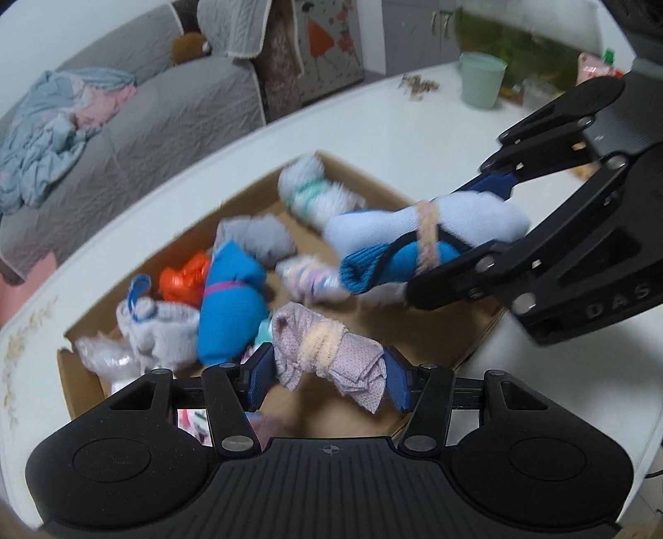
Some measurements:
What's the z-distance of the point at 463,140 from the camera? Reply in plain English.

The point at 463,140 has a depth from the camera of 340mm.

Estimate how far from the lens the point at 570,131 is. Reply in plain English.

In camera coordinates, the point at 570,131 has a depth of 87mm.

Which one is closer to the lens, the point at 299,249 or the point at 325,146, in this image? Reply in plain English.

Out of the point at 299,249 and the point at 325,146, closest to the camera is the point at 299,249.

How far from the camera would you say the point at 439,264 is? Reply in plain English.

The distance between the lens and the point at 439,264 is 114mm.

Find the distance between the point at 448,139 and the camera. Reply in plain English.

The scene depth at the point at 448,139 is 342mm.

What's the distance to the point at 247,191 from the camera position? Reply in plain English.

The point at 247,191 is at a depth of 257mm.

